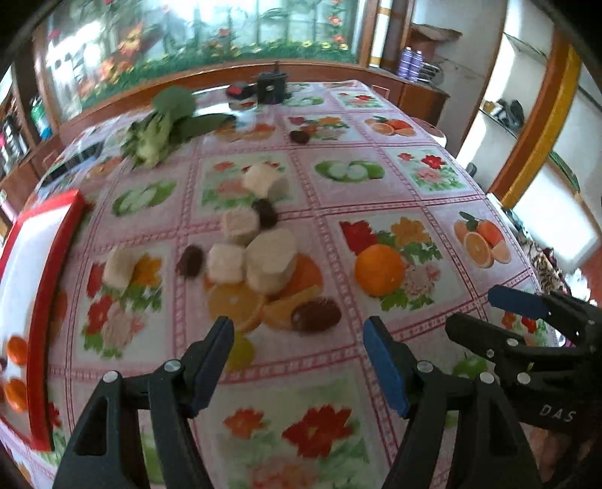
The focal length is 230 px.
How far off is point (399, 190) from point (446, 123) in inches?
56.29

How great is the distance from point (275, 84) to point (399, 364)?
17.54 inches

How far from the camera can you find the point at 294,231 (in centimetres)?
19.1

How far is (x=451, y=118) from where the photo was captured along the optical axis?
101.2cm

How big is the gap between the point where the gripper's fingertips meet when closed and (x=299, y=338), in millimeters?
21

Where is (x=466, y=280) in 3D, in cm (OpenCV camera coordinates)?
(15.6, 2.0, 17.2)

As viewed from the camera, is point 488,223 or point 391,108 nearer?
point 488,223

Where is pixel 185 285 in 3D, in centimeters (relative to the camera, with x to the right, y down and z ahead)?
(-8.4, 2.0, 15.7)

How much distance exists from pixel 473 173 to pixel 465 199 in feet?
3.808

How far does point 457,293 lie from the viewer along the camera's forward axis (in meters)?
0.165

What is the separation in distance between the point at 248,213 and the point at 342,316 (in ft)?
0.342

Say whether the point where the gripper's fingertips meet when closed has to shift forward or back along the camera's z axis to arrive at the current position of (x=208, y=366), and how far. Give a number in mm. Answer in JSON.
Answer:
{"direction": "back", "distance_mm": 52}

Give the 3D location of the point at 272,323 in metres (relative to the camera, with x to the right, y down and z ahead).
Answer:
(-0.017, 0.042, 0.148)

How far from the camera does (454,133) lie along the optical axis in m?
1.007

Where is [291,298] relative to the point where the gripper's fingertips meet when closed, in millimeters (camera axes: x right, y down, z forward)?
(-4, -7, 28)

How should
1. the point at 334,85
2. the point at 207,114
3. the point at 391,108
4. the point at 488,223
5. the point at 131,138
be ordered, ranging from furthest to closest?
1. the point at 334,85
2. the point at 391,108
3. the point at 207,114
4. the point at 131,138
5. the point at 488,223

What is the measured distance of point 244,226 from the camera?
16.7 centimetres

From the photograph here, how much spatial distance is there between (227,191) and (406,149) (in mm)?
255

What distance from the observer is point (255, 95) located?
390 millimetres

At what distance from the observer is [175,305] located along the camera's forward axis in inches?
5.81

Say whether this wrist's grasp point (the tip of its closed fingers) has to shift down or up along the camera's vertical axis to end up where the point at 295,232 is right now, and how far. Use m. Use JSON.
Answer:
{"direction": "up", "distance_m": 0.057}

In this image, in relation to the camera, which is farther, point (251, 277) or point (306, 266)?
point (306, 266)

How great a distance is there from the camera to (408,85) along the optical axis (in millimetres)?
907

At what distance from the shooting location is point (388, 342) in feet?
0.295

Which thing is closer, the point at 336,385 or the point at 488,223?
the point at 336,385

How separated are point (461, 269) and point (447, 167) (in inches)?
6.96

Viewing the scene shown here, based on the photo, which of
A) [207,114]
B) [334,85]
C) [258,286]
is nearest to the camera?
[258,286]
